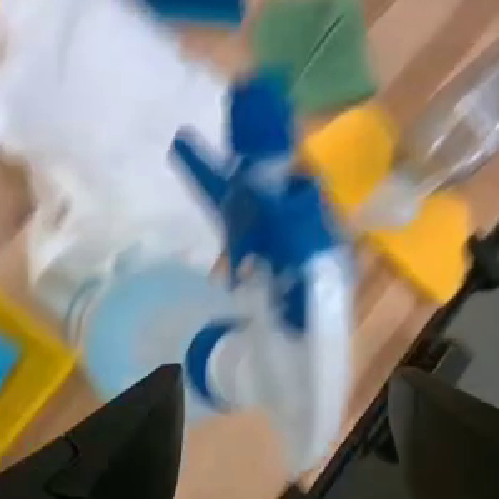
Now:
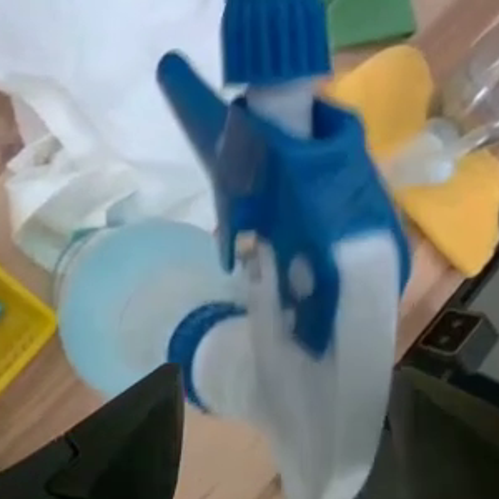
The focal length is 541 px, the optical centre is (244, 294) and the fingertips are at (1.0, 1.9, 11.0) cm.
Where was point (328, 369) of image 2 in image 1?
[304, 344]
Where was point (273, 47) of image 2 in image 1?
[263, 129]
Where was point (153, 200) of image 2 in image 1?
[153, 250]
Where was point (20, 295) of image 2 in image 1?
[38, 338]
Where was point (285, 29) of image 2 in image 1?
[271, 118]
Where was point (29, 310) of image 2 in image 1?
[46, 351]
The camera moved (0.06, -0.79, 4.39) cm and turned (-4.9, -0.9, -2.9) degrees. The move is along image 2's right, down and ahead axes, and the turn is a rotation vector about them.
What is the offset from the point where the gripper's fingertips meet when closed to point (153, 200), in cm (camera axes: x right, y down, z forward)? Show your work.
In image 1: (153, 250)
Lens distortion: small
Without the rotation = (153, 250) rotated by (4.9, 0.9, 2.9) degrees = (164, 199)
Shift in x = 164 - 153 = 11 px
Pixels from centre = 164 - 244 = -80 px
Depth = (focal length * move right - pixels from centre * move ahead) / shift = (541 * 0.06 - (-80) * 4.39) / 11 = (32.46 - (-351.2)) / 11 = 383.66 / 11 = 34.9 cm
Right of the camera = (x - centre x) * depth / focal length = (153 - 244) * 34.9 / 541 = -5.9 cm
Down from the camera = (y - centre y) * depth / focal length = (200 - 294) * 34.9 / 541 = -6.1 cm
Offset = (right, down, depth) - fingertips = (-5.9, -6.1, 34.9) - (1.0, 1.9, 11.0) = (-6.9, -8.0, 23.9) cm
If I closed now, would that point be between the fingertips? no
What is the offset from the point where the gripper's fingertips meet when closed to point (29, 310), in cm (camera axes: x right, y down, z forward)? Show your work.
In image 1: (46, 351)
Lens distortion: small
Without the rotation = (46, 351) rotated by (4.9, 0.9, 2.9) degrees = (55, 295)
Shift in x = 55 - 29 = 26 px
Pixels from centre = 55 - 244 = -189 px
Depth = (focal length * move right - pixels from centre * move ahead) / shift = (541 * 0.06 - (-189) * 4.39) / 26 = (32.46 - (-829.71)) / 26 = 862.17 / 26 = 33.2 cm
Right of the camera = (x - centre x) * depth / focal length = (29 - 244) * 33.2 / 541 = -13.2 cm
Down from the camera = (y - centre y) * depth / focal length = (310 - 294) * 33.2 / 541 = 1.0 cm
Offset = (right, down, depth) - fingertips = (-13.2, 1.0, 33.2) - (1.0, 1.9, 11.0) = (-14.2, -0.9, 22.2) cm
If I closed now, would that point be between the fingertips? no
